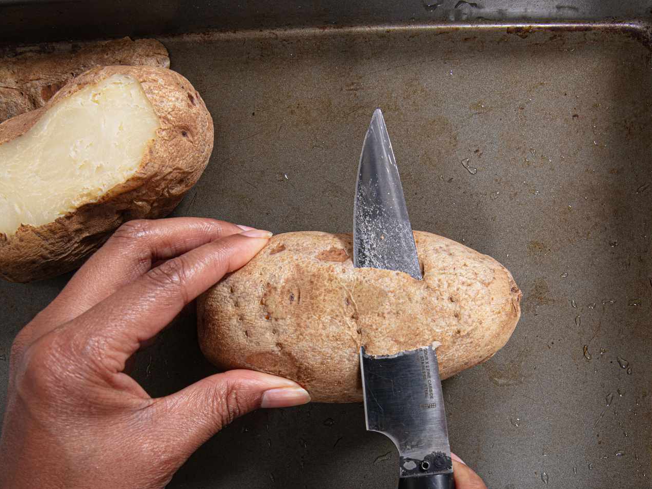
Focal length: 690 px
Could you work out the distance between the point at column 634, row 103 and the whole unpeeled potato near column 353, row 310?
Estimated: 19.2 cm.

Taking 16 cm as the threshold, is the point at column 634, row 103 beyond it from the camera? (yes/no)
Yes

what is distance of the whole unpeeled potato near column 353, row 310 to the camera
28.2 cm.

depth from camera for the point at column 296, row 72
35.6 cm, roughly.

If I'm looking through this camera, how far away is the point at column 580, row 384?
34.4 cm or so.

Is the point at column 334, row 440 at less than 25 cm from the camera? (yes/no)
No

